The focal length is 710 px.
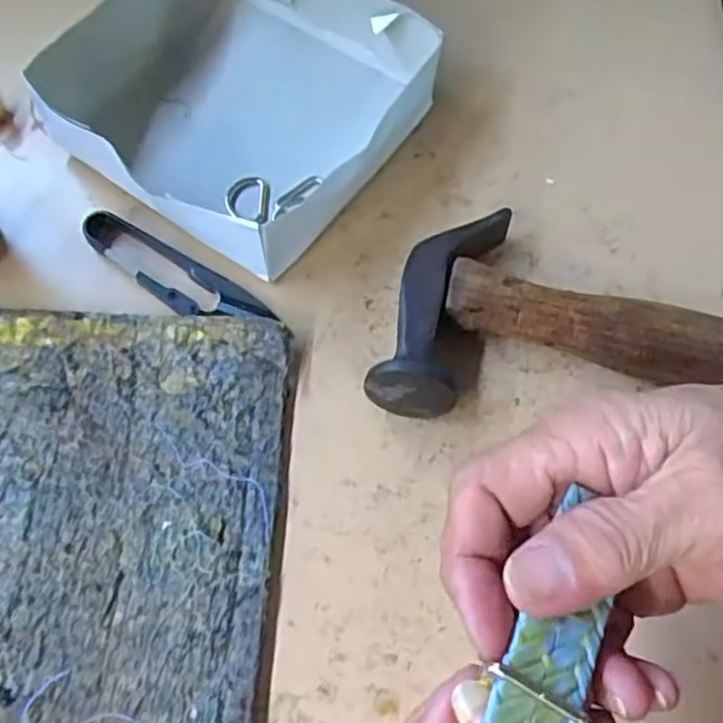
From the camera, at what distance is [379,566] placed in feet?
0.826

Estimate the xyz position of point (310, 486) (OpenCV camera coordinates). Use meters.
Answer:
(-0.019, 0.047, 0.263)

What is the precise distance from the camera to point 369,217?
31.6 centimetres

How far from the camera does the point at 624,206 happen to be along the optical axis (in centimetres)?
32.0

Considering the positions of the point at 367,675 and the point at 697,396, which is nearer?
the point at 697,396

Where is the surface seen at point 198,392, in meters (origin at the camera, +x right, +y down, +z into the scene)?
(-0.064, 0.012, 0.274)

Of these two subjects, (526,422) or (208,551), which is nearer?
(208,551)

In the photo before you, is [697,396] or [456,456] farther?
[456,456]

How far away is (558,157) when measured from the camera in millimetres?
331

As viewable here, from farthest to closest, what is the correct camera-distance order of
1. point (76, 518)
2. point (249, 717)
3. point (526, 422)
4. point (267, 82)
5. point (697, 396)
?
point (267, 82) → point (526, 422) → point (76, 518) → point (249, 717) → point (697, 396)

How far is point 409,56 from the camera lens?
33.0cm

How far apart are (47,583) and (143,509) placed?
0.039 m

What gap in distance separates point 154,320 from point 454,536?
16.8 centimetres

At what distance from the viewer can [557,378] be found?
0.932 ft

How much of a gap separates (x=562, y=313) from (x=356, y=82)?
162 mm

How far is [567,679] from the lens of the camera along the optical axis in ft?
0.512

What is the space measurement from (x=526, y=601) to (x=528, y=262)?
0.183 meters

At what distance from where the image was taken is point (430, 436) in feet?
0.896

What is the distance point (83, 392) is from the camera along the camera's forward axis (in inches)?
10.75

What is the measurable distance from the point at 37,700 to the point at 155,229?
0.181 m

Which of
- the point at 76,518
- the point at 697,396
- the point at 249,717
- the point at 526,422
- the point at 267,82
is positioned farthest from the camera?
the point at 267,82

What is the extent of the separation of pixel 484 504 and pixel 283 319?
5.76 inches

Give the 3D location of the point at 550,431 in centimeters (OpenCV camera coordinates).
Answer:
(4.6, 1.7, 17.3)
